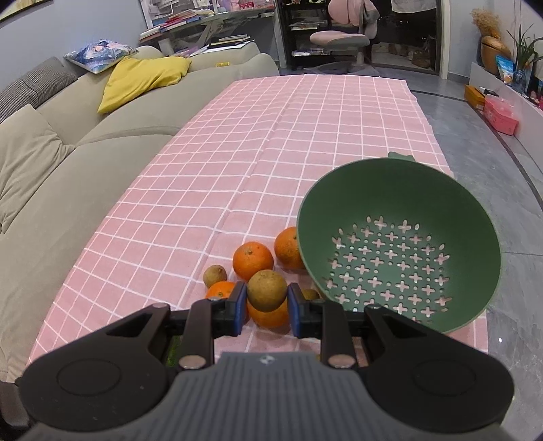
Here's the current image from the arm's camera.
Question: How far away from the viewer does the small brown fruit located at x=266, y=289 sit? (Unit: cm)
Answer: 13.2 cm.

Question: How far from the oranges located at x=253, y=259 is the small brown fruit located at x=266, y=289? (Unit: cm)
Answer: 12.2 cm.

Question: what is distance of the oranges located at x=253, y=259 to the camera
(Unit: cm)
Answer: 25.4 cm.

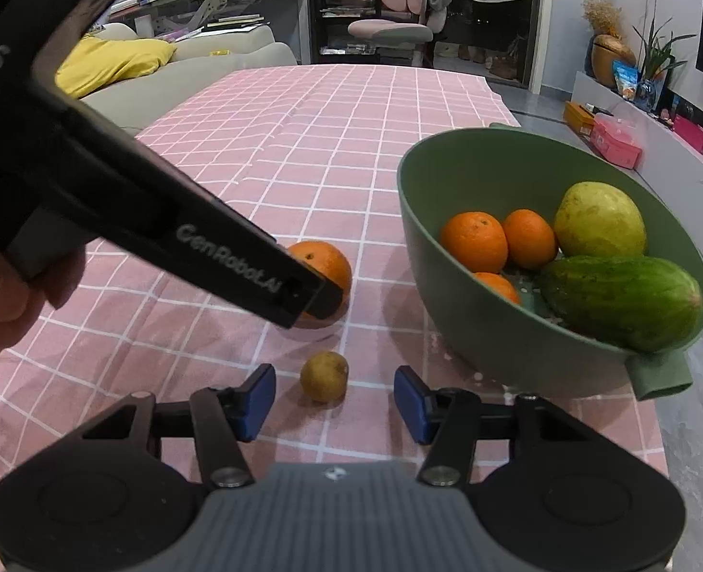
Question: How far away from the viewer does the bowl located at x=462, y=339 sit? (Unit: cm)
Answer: 15.4 cm.

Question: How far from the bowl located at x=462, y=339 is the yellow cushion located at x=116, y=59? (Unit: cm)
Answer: 125.5 cm.

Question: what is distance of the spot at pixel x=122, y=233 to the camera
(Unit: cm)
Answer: 6.5 cm.

